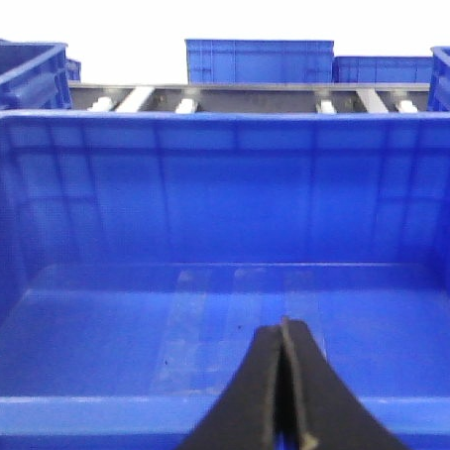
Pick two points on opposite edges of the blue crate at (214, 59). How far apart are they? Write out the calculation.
True span ≈ 43.1 cm
Edge pixels: (187, 61), (332, 61)
Span in pixels = 332 − 187 = 145 px
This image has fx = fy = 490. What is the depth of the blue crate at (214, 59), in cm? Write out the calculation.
Depth = focal length × true span / span in pixels = 490 × 43.1 / 145 = 145.6 cm
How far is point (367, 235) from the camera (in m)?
0.489
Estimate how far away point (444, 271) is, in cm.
47.1
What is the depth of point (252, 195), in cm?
46.3
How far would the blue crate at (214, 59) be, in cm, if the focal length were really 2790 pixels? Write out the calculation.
Depth = focal length × true span / span in pixels = 2790 × 43.1 / 145 = 829.3 cm
